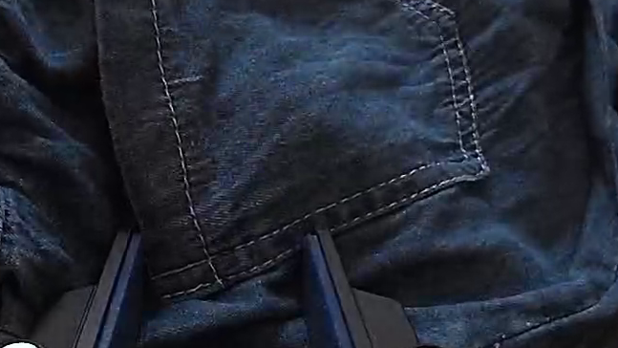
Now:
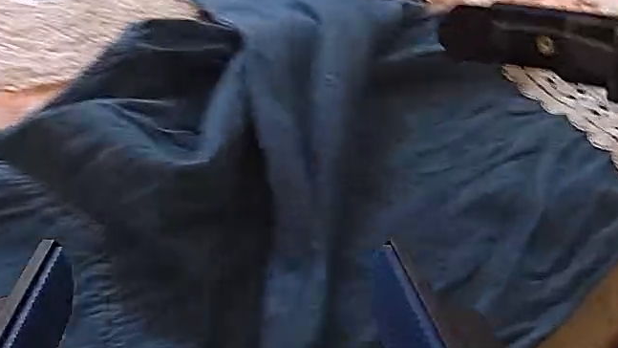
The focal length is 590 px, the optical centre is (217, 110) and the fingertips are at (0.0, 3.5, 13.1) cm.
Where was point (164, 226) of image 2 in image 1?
[527, 7]
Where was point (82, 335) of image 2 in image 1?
[439, 126]
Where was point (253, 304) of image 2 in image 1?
[583, 125]
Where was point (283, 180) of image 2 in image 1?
[602, 8]
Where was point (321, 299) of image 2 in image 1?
out of view
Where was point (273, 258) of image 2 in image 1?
[597, 84]
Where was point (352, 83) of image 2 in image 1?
out of view
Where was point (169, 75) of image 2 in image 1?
out of view
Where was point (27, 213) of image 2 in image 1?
out of view
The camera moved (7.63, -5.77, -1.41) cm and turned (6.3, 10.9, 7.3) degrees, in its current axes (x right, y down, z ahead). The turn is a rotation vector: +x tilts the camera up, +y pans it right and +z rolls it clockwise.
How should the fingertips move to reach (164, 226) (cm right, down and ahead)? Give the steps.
In image 1: (527, 7)
Lens distortion: too large to triangulate
Estimated depth ≈ 20.0 cm
Right of the camera = (x - centre x) · depth / focal length = (164 - 217) · 20.0 / 590 = -1.8 cm
Down from the camera = (y - centre y) · depth / focal length = (226 - 110) · 20.0 / 590 = 3.9 cm
Offset = (right, down, depth) - fingertips = (-1.8, 3.9, 20.0) - (0.0, 3.5, 13.1) = (-1.8, 0.4, 6.9) cm
Between the fingers? no
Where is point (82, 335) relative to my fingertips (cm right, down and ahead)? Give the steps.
In image 1: (439, 126)
Lens distortion: too large to triangulate
Estimated depth ≈ 17.8 cm
Right of the camera ≈ -4.4 cm
Down from the camera ≈ 7.3 cm
Offset = (right, down, depth) - fingertips = (-4.4, 7.3, 17.8) - (0.0, 3.5, 13.1) = (-4.4, 3.8, 4.7) cm
Between the fingers? no
